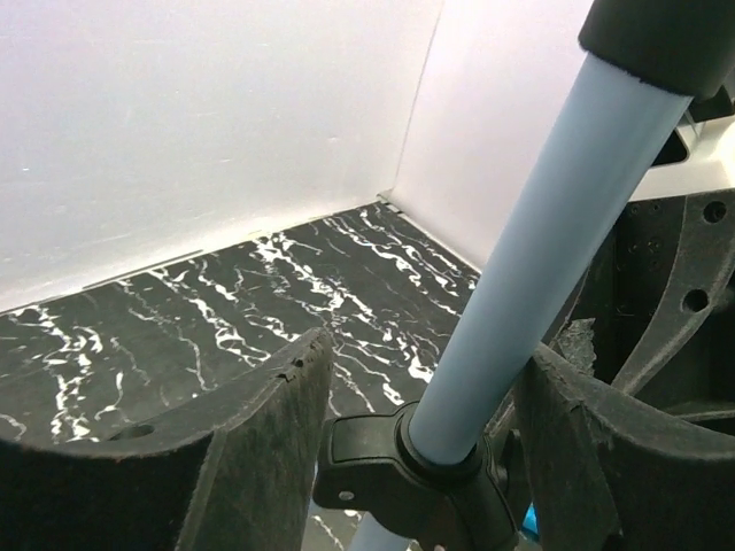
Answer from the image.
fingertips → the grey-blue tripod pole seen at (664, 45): 9.7 cm
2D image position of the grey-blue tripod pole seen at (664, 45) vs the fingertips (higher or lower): higher
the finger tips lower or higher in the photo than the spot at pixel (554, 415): higher
